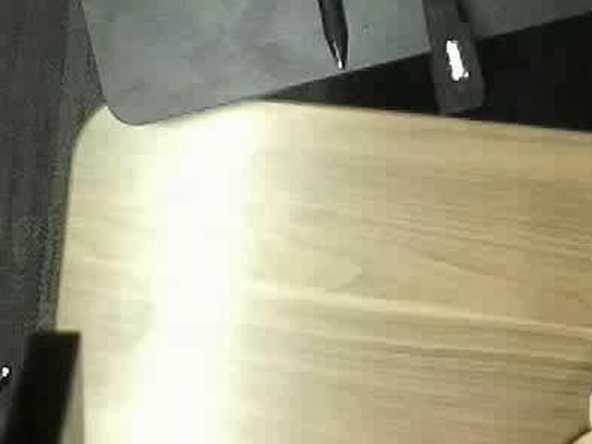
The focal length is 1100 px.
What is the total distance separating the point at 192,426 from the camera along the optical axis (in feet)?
2.171

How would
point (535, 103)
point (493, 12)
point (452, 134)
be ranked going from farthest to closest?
point (535, 103)
point (452, 134)
point (493, 12)

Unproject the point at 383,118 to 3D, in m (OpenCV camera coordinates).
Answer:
(0.048, -0.059, 0.633)

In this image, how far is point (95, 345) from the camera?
66.3cm

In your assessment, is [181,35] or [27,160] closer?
[181,35]

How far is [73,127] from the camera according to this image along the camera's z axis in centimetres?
140.6

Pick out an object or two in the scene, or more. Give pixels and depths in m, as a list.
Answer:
- tabletop (380, 274): 0.641 m

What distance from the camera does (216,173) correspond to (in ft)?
2.118

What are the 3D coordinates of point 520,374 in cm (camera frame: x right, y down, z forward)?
(12.4, 8.5, 63.7)

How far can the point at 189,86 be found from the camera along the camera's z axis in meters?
0.600

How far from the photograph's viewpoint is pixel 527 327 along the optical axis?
63.4cm

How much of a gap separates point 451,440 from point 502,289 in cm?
9.2

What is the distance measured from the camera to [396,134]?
0.633 meters

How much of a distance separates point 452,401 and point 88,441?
22.0 centimetres

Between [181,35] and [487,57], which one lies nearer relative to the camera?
[181,35]

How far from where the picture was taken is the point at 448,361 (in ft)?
2.103

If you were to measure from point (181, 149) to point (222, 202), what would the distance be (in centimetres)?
3.9

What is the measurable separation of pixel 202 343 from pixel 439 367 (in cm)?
13.7
